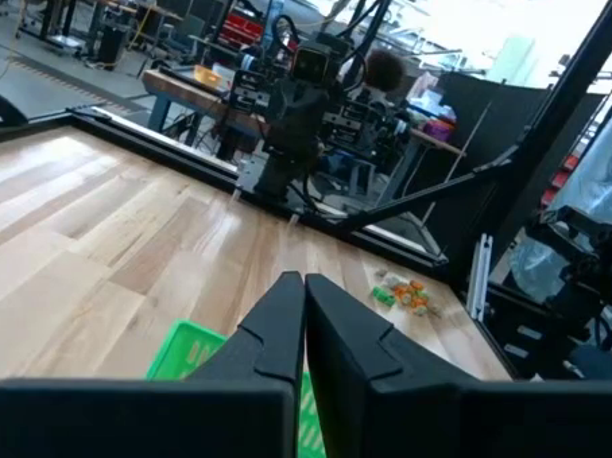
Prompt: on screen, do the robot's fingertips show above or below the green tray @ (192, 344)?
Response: above

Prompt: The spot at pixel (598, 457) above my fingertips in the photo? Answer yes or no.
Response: no

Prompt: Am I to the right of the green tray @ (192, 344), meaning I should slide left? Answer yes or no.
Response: yes

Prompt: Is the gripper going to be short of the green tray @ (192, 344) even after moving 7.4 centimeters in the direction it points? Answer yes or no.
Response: yes

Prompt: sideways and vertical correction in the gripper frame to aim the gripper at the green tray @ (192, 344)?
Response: 6.1 centimeters left / 12.0 centimeters down

